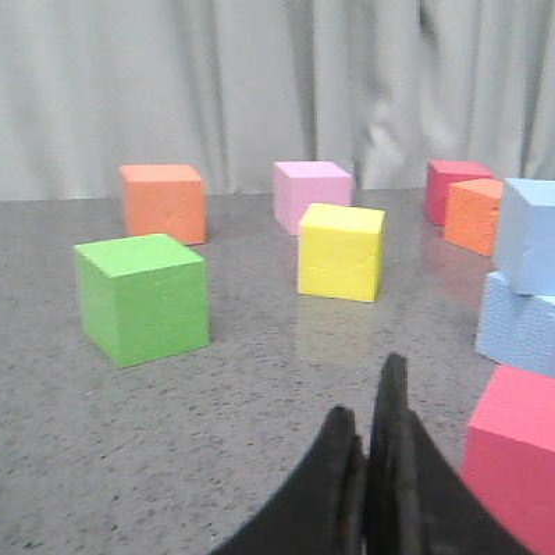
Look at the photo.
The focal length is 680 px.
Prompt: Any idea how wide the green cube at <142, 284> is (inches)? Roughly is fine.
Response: 3

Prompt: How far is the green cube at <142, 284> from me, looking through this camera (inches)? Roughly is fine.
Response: 16

